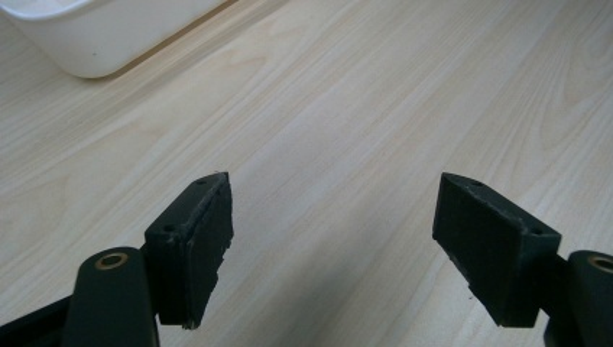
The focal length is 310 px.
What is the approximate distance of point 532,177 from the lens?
0.168 meters

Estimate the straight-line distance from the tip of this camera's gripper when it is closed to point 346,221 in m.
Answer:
0.046

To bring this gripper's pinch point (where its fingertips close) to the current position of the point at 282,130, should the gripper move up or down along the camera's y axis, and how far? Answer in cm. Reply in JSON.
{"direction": "up", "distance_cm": 3.2}

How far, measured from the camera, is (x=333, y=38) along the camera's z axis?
216mm

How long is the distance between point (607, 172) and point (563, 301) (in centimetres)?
15.6

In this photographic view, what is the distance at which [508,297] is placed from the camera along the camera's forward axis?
6.9cm

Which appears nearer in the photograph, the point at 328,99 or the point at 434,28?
the point at 328,99

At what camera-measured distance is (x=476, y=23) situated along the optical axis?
0.736ft

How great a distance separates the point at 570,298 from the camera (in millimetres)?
59

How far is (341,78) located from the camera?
0.199 metres

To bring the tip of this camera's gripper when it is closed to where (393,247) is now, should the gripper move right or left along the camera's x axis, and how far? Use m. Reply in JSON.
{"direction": "right", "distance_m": 0.032}

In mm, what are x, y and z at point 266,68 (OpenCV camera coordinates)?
(-26, -68, 203)

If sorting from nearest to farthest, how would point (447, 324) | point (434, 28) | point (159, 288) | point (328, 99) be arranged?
point (159, 288)
point (447, 324)
point (328, 99)
point (434, 28)

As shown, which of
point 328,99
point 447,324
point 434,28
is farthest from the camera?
point 434,28

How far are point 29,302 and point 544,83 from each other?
303 mm

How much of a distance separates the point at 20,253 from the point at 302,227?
0.134 m

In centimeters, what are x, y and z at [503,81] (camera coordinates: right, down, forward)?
(12.6, -5.9, 19.9)

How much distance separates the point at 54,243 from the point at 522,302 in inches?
7.37

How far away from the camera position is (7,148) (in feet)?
0.569

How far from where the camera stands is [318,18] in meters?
0.226

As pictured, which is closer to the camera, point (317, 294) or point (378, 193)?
point (317, 294)

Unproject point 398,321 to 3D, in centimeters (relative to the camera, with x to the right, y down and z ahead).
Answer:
(4.0, 6.4, 13.5)

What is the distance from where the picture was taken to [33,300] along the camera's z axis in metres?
0.138

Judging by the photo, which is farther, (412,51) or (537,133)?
(412,51)

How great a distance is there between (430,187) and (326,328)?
0.088 meters

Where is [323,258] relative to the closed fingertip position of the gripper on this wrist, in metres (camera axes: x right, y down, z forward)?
(-0.002, 0.032, 0.034)

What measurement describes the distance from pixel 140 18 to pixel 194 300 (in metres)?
0.178
